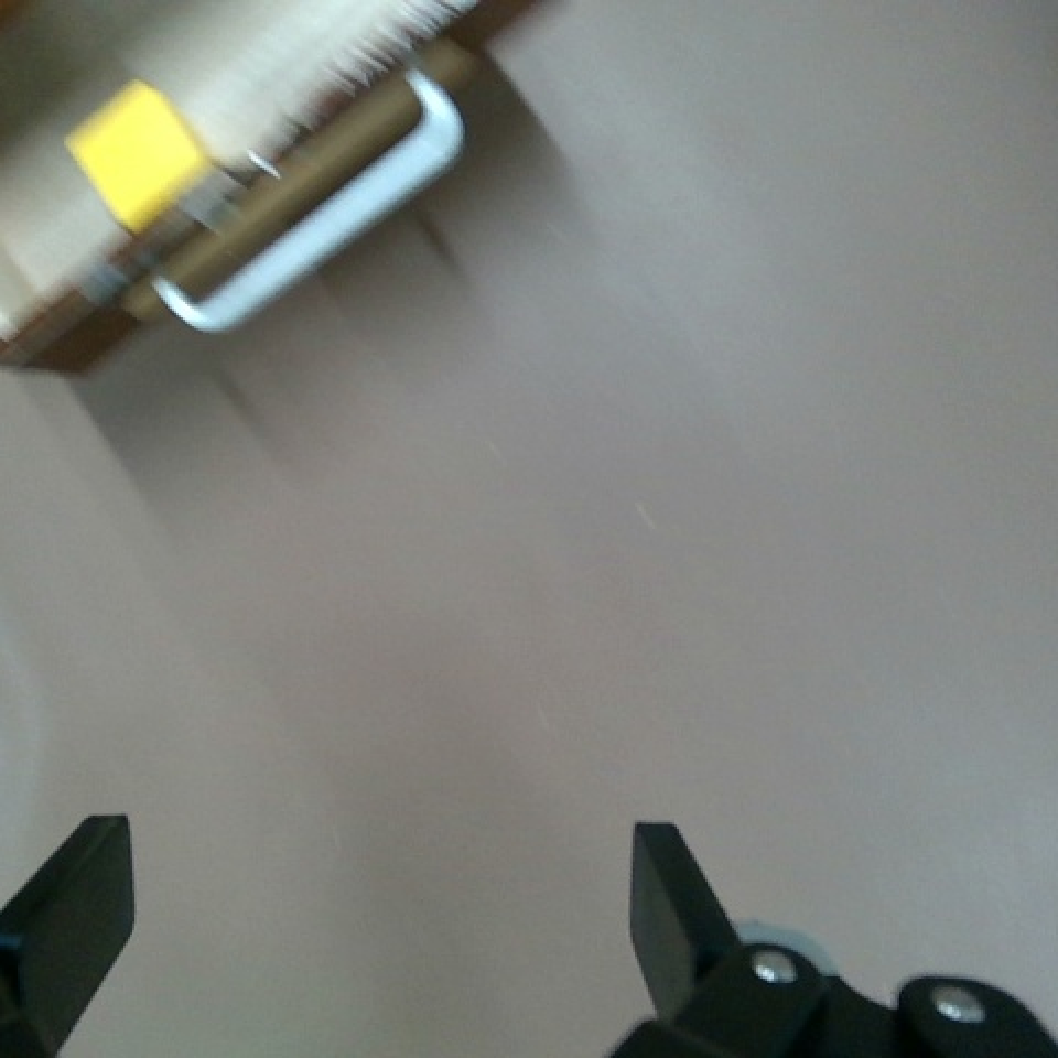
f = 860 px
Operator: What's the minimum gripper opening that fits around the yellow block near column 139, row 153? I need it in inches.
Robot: 2.1
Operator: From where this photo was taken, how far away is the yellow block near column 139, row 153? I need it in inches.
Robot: 15.8
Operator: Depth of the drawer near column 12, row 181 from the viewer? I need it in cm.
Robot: 46.1
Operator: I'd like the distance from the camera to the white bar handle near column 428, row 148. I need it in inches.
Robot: 15.9
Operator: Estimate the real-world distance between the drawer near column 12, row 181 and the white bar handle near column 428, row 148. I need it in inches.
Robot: 9.3
